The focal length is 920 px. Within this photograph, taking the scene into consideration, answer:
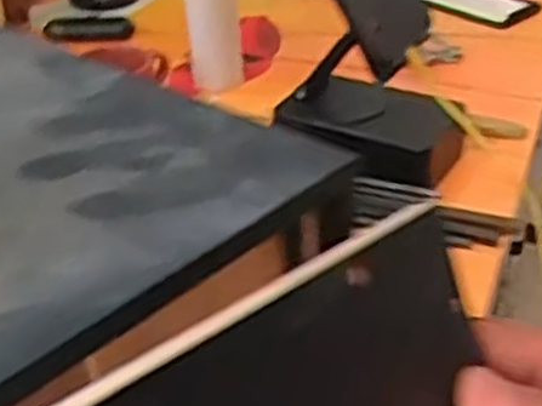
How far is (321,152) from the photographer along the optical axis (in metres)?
0.289

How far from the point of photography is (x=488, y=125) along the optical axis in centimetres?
67.1

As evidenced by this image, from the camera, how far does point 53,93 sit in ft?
1.064

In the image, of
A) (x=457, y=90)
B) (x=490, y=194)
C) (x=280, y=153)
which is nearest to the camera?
(x=280, y=153)

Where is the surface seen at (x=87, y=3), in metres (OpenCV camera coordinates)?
(-0.189, -0.206, 0.925)

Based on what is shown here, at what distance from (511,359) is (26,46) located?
0.701 ft

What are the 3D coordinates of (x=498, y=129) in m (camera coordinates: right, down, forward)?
(0.163, -0.054, 0.671)

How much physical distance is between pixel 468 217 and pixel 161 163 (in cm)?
32.9

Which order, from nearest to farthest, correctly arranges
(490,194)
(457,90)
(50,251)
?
(50,251), (490,194), (457,90)

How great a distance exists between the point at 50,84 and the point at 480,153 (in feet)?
1.279

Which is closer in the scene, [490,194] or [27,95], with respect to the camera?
[27,95]

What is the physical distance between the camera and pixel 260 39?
2.840 feet

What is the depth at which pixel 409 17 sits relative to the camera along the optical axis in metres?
0.605

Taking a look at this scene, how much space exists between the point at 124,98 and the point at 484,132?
40.1 cm

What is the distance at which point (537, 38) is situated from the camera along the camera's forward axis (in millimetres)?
802

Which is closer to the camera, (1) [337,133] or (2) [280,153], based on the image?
(2) [280,153]

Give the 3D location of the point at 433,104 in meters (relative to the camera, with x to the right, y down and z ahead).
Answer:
(0.111, -0.068, 0.634)

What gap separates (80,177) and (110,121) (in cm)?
3.4

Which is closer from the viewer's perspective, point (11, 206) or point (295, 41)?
point (11, 206)

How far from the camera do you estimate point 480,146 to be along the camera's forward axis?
0.651 metres

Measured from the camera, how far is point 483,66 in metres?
0.778

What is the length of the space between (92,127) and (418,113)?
380mm

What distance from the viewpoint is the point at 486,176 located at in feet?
2.068
